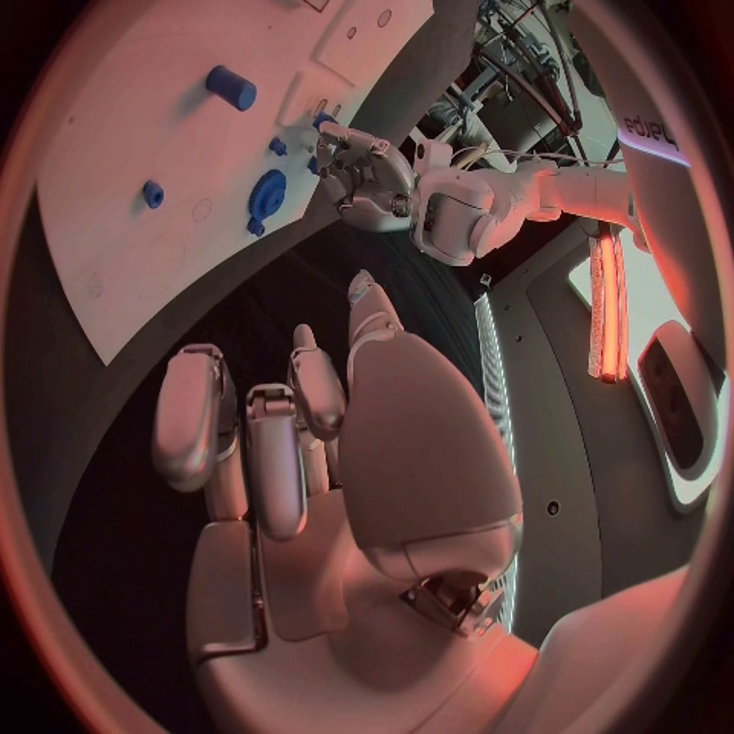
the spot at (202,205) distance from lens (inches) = 5.8
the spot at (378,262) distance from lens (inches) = 49.5
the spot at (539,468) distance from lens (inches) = 40.1
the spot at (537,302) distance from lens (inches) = 68.7
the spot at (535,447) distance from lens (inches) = 43.9
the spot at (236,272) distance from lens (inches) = 12.3
